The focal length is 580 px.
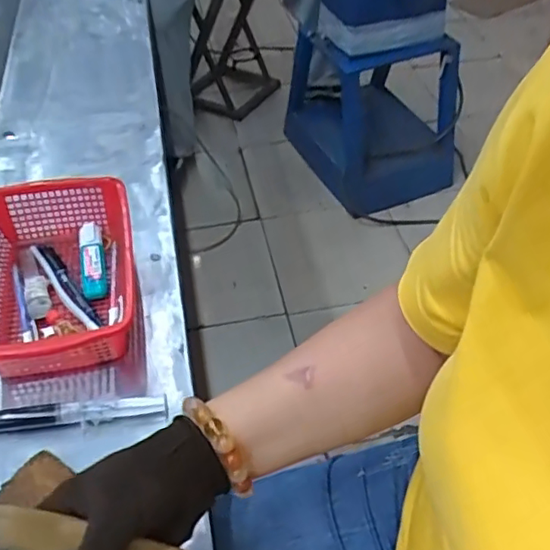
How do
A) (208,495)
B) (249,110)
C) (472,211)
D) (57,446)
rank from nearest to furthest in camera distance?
(472,211)
(208,495)
(57,446)
(249,110)

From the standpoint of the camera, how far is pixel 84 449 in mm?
484

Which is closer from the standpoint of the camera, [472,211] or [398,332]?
[472,211]

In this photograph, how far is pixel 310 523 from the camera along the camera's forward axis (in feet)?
1.51

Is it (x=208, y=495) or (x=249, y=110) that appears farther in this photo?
(x=249, y=110)

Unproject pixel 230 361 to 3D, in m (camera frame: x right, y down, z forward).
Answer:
(-0.112, 0.219, 1.467)

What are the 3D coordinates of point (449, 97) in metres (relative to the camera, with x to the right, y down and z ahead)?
(0.521, -0.529, 1.752)

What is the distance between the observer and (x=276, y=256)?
1.75 m

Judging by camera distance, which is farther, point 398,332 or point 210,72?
point 210,72

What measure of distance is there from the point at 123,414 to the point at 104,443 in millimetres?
28

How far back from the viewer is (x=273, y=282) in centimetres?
166.2

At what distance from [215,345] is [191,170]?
26.29 inches

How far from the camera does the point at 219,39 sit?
2.25 m

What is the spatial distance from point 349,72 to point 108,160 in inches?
41.06

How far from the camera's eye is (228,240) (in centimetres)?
180.0

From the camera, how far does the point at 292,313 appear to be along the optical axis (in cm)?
159.6

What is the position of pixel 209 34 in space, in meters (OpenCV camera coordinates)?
(-0.235, -0.862, 2.109)

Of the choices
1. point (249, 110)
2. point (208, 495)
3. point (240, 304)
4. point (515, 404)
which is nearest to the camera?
point (515, 404)

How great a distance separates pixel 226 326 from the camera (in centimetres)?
155.4

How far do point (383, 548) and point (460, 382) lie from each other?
9.61 inches

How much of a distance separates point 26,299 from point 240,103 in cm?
197.7

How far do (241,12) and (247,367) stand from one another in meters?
1.49

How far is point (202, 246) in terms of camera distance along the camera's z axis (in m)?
1.77
